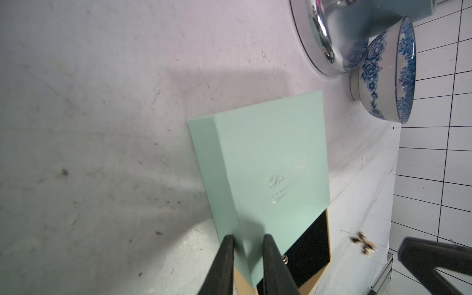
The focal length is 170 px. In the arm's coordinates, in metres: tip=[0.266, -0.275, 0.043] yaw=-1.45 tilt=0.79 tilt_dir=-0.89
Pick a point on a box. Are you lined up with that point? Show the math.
Box: at (259, 144)
Going straight down, the gripper lands at: (239, 240)
Error right in the picture ≈ 0.005 m
Error up in the picture ≈ 0.053 m
Picture right, in the arm's axes = (cos(yaw), sin(yaw)) = (cos(-1.45), sin(-1.45)) = (0.121, -0.993)
Picture up, in the arm's axes = (-sin(yaw), cos(yaw)) = (0.993, 0.121)
Move = error right * picture right + error up * picture up = 0.005 * (0.121, -0.993) + 0.053 * (0.993, 0.121) = (0.053, 0.001) m
New position = tip + move = (0.266, -0.275) + (0.053, 0.001) = (0.319, -0.274) m
Length of the move = sqrt(0.053^2 + 0.001^2) = 0.053 m
Lined up (within 0.02 m)? 0.053 >= 0.02, so no
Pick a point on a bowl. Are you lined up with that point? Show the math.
Bowl: at (382, 79)
Going straight down, the gripper lands at: (239, 240)
Error right in the picture ≈ 0.188 m
Error up in the picture ≈ 0.114 m
Picture right, in the arm's axes = (cos(yaw), sin(yaw)) = (cos(-1.45), sin(-1.45)) = (0.121, -0.993)
Picture up, in the arm's axes = (-sin(yaw), cos(yaw)) = (0.993, 0.121)
Move = error right * picture right + error up * picture up = 0.188 * (0.121, -0.993) + 0.114 * (0.993, 0.121) = (0.136, -0.173) m
New position = tip + move = (0.266, -0.275) + (0.136, -0.173) = (0.402, -0.448) m
Length of the move = sqrt(0.136^2 + (-0.173)^2) = 0.220 m
Lined up (within 0.02 m)? 0.220 >= 0.02, so no
